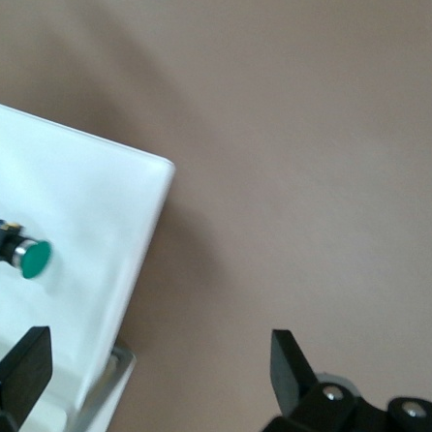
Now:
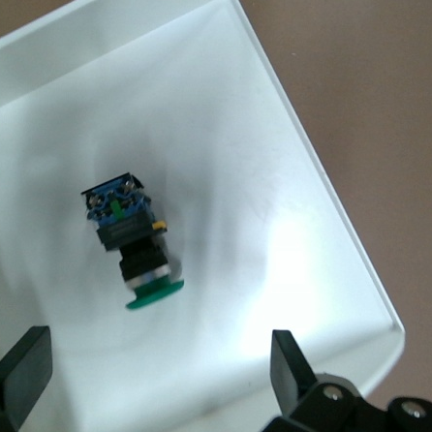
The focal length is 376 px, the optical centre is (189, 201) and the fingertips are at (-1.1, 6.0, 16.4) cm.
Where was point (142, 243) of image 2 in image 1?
[6, 241]
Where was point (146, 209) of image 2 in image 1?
out of view
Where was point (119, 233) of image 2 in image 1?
out of view
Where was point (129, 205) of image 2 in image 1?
out of view
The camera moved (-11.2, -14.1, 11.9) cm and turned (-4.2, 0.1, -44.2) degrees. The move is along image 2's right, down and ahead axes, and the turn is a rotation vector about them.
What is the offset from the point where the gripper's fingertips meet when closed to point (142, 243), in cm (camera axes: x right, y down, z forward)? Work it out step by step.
In image 1: (6, 241)
Lens distortion: small
With the camera's turn undone = (6, 241) rotated by (4.2, -0.1, 44.2) degrees = (38, 76)
Parallax in y = 76 − 243 = -167 px
Pixels from centre = 76 − 201 = -125 px
Depth = (focal length × move down − pixels from centre × move ahead) / parallax = (376 × (-14.1) − (-125) × 11.9) / (-167) = (-5301.6 − (-1487.5)) / (-167) = -3814.1 / (-167) = 22.8 cm
Right of the camera = (x − centre x) × depth / focal length = (142 − 189) × 22.8 / 376 = -2.9 cm
Down from the camera = (y − centre y) × depth / focal length = (243 − 201) × 22.8 / 376 = 2.5 cm
Offset = (right, down, depth) − fingertips = (-2.9, 2.5, 22.8) − (-1.1, 6.0, 16.4) = (-1.8, -3.5, 6.4) cm
Between the fingers? no
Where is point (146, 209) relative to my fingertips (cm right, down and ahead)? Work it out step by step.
In image 1: out of view, so can't triangulate
Depth by eye ≈ 23.0 cm
Right of the camera = (x − centre x) × depth / focal length = (146 − 189) × 23.0 / 376 = -2.6 cm
Down from the camera = (y − centre y) × depth / focal length = (209 − 201) × 23.0 / 376 = 0.5 cm
Offset = (right, down, depth) − fingertips = (-2.6, 0.5, 23.0) − (-1.1, 6.0, 16.4) = (-1.5, -5.5, 6.6) cm
Between the fingers? no
